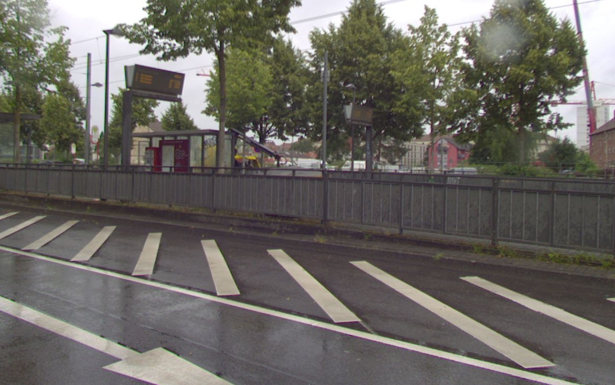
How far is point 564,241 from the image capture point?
7050 mm

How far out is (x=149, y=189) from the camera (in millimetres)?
12226

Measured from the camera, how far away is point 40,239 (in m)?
9.60

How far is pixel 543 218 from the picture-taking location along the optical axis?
719 cm

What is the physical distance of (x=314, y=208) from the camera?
9.40m

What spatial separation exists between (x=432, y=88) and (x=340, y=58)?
13706 mm

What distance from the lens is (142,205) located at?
12.4 metres

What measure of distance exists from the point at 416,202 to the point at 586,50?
85.3 feet

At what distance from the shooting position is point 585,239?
6.89 m

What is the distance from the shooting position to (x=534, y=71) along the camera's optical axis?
2891 cm

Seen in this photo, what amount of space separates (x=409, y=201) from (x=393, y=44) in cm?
2810

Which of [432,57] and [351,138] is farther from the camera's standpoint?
[351,138]

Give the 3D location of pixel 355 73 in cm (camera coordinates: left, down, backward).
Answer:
(-301, -730, -3294)

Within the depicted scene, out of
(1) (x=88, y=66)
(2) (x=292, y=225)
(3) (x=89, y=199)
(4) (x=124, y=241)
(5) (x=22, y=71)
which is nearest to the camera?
(2) (x=292, y=225)

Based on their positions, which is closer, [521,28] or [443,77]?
[443,77]

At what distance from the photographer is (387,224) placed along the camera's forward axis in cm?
848

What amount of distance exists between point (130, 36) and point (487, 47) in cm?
2419

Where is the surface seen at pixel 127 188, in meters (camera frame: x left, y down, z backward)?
(4.44, -0.08, -12.66)

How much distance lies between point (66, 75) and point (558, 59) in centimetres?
2318

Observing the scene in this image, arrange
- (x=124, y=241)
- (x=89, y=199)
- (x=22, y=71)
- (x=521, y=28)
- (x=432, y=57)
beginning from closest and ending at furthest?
(x=124, y=241) → (x=89, y=199) → (x=22, y=71) → (x=432, y=57) → (x=521, y=28)

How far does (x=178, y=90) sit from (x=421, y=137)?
2276cm

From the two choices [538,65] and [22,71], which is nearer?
[22,71]

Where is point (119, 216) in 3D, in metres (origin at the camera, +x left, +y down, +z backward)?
(4.46, 0.55, -12.29)
